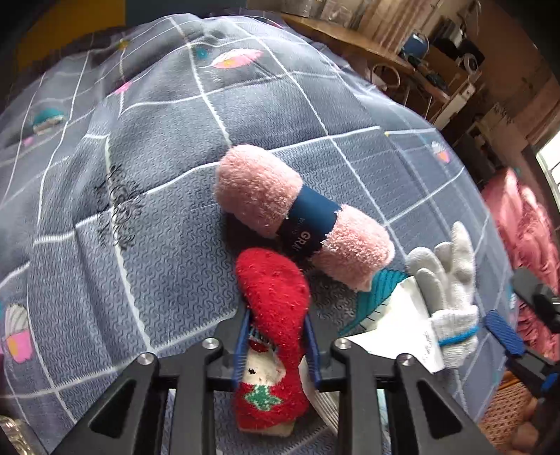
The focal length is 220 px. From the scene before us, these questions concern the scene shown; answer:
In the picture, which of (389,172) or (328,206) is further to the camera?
(389,172)

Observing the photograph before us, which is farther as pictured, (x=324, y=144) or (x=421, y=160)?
(x=421, y=160)

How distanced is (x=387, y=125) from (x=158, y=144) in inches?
11.77

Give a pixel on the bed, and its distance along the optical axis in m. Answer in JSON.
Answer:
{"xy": [168, 196], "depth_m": 0.141}

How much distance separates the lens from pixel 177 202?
141 mm

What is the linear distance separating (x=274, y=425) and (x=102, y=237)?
16.0cm

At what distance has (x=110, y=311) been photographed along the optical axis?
0.326 feet

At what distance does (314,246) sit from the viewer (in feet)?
0.407

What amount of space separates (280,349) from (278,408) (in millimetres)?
32

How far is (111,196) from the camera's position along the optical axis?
13.0cm

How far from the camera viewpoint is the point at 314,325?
0.093 m

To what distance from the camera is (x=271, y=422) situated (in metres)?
0.074

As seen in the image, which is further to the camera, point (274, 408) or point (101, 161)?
point (101, 161)

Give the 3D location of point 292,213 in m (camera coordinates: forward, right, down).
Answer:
(0.121, 0.007, -0.008)

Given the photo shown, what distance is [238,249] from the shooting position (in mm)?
141

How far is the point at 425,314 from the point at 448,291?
29 mm

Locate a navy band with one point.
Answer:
[298,217]

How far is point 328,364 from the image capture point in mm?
70

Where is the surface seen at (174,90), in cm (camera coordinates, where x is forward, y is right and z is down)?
(18.0, -11.1, -15.0)
